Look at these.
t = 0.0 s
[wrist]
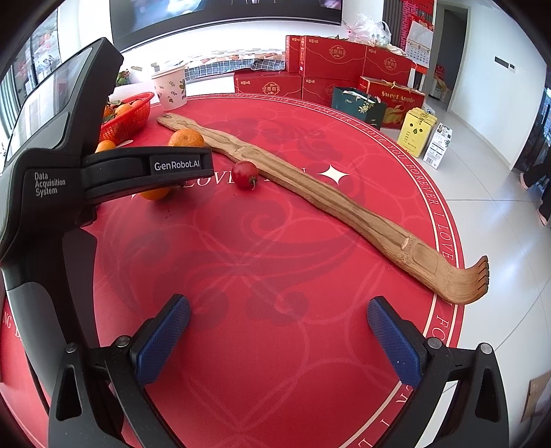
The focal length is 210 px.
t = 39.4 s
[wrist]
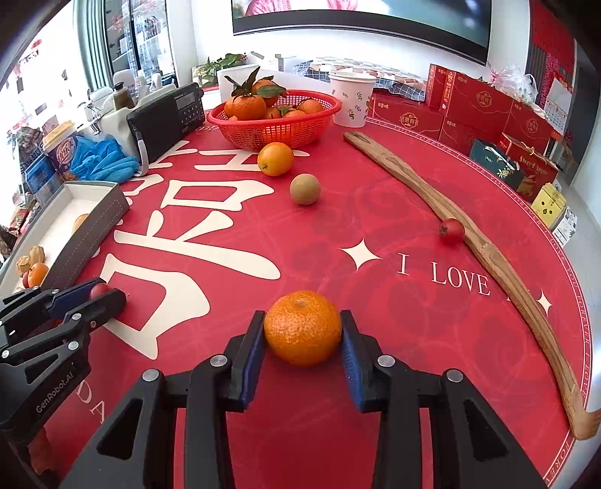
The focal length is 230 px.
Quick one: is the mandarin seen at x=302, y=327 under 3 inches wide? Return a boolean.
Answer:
true
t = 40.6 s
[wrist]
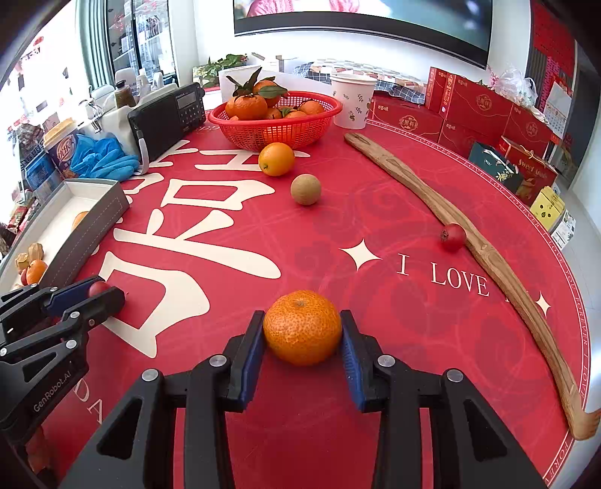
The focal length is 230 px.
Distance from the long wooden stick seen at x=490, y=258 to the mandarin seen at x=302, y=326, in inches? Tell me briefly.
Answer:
6.4 inches
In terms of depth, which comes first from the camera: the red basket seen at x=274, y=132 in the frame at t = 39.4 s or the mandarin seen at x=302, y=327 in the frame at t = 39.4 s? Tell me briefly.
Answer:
The mandarin is closest.
